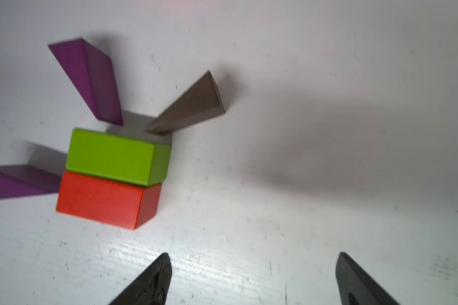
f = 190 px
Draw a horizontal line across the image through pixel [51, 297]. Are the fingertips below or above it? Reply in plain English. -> In the image, the fingertips are above pixel [51, 297].
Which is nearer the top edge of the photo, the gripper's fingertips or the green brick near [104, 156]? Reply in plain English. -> The green brick near [104, 156] is nearer the top of the photo than the gripper's fingertips.
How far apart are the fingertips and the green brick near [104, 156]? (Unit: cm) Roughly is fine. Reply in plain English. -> The straight-line distance between the gripper tips and the green brick near [104, 156] is 13cm.
